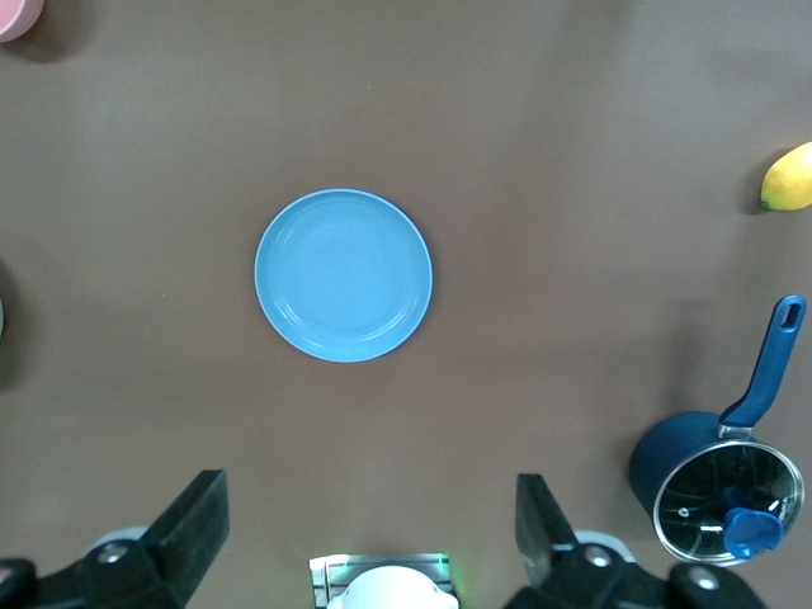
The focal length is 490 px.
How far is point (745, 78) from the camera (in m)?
0.516
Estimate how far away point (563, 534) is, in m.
0.115
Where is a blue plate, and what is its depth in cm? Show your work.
Pixel: (343, 272)
Opposite edges: (255, 275), (432, 275)
Span in the image = 432 - 255 = 177 px
Actual span ≈ 19.9 cm
Distance from the camera = focal length · actual span / span in the image = 490 · 19.9 / 177 = 55.1 cm
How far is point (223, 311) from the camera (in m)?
0.583
